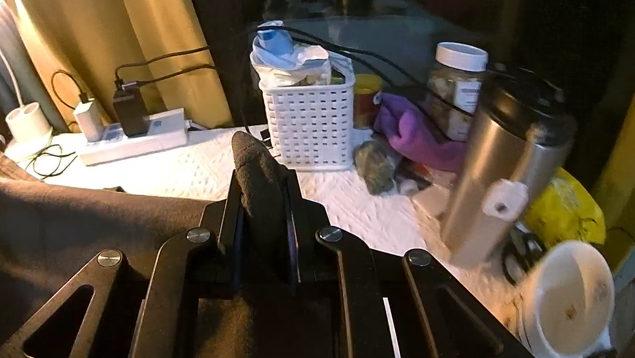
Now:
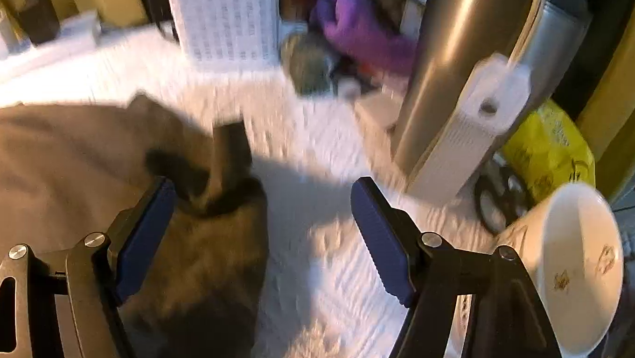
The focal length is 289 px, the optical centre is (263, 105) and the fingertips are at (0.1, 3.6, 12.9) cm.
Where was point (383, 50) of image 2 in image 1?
[434, 154]
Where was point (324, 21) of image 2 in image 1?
[388, 130]
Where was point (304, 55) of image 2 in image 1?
[376, 164]
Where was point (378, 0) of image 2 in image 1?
[428, 112]
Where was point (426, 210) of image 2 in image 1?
[465, 271]
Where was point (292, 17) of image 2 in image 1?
[360, 123]
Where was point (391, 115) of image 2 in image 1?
[440, 205]
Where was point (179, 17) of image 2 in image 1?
[276, 132]
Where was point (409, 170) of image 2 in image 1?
[453, 245]
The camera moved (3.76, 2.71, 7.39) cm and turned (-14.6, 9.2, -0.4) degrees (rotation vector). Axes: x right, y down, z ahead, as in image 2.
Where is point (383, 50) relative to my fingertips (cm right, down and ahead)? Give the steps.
Same point in image 1: (434, 154)
Lens distortion: too large to triangulate
Estimated depth: about 21.8 cm
Right of the camera: about 9.8 cm
Down from the camera: about -4.5 cm
Offset = (right, down, depth) - fingertips = (9.8, -4.5, 21.8) - (0.1, 3.6, 12.9) = (9.7, -8.1, 8.9) cm
Between the fingers? no
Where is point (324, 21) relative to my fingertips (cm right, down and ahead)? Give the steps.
Same point in image 1: (388, 130)
Lens distortion: too large to triangulate
Estimated depth: about 24.5 cm
Right of the camera: about 5.4 cm
Down from the camera: about -7.4 cm
Offset = (right, down, depth) - fingertips = (5.4, -7.4, 24.5) - (0.1, 3.6, 12.9) = (5.3, -11.0, 11.6) cm
Between the fingers? no
